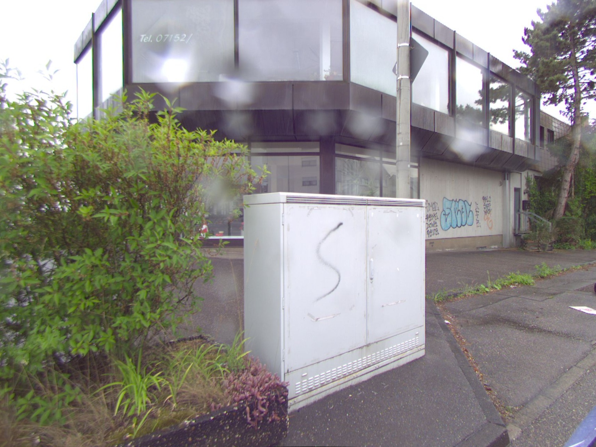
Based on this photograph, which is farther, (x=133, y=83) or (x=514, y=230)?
(x=514, y=230)

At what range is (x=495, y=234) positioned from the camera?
55.5ft

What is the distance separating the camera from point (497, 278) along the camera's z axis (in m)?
8.35

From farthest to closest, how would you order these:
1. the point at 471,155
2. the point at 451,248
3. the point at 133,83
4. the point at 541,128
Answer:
1. the point at 541,128
2. the point at 451,248
3. the point at 471,155
4. the point at 133,83

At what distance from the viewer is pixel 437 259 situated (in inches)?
430

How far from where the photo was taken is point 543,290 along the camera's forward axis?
741 cm

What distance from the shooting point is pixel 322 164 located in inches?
407

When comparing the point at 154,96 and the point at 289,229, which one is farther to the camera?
the point at 289,229

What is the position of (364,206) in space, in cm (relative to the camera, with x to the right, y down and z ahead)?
(56, -14, 309)

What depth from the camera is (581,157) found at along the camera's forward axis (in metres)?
18.9

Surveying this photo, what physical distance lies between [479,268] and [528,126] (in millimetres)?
11280

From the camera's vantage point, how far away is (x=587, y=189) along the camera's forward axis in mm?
18768

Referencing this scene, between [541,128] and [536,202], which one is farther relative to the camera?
[536,202]

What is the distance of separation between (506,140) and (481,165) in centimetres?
172

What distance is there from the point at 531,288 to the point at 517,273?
1.04 metres

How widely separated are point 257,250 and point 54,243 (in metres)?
1.19

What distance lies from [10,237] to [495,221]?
1848 cm

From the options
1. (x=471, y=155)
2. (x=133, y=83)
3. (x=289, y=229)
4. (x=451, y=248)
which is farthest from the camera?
(x=451, y=248)

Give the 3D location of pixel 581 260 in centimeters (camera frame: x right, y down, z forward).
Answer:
(983, 122, 1241)

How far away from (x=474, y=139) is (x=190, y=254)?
12.8 m

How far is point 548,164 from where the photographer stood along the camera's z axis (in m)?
20.3

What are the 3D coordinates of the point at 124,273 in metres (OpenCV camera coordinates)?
(-3.38, 0.93, 7.41)

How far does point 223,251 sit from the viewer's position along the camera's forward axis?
2543 mm
